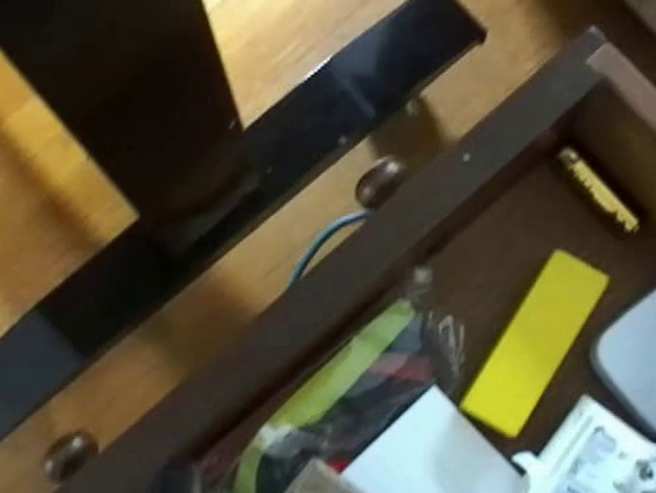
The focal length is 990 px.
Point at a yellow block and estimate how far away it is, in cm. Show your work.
Pixel: (536, 342)
Edge pixels: (486, 425), (583, 261)
Apparent size = √((583 − 486)² + (425 − 261)²) = 191 px
Physical size ≈ 8.7 cm
Depth = focal length × physical size ÷ apparent size = 990 × 8.7 ÷ 191 = 45.1 cm
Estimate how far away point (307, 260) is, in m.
1.02
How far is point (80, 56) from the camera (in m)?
0.47
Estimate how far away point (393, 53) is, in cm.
93.5
